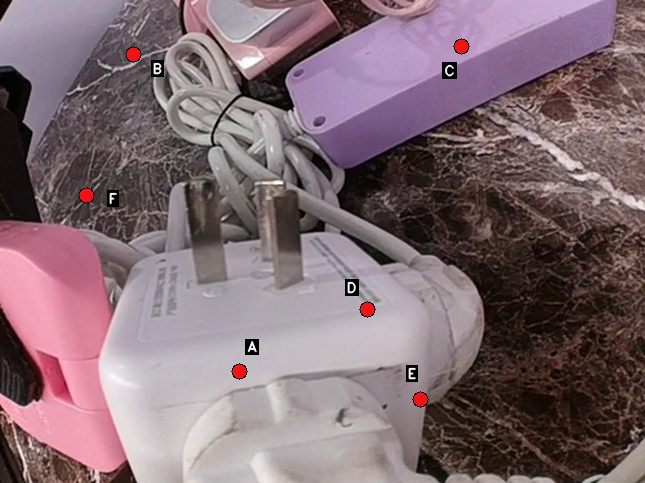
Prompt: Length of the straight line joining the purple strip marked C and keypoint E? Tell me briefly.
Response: It comes to 14.5 cm.

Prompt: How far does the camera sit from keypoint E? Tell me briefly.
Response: The camera is 7.4 cm from keypoint E.

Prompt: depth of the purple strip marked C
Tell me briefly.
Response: Looks like 16.3 cm.

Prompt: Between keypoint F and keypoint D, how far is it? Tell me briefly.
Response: Roughly 36.7 cm in a straight line.

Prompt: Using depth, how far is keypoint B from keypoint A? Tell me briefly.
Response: Somewhere around 47.6 cm.

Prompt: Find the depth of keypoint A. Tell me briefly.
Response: The camera is 6.2 cm from keypoint A.

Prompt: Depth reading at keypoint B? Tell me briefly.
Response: It's about 42.9 cm away.

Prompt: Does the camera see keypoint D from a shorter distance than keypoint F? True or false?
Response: true

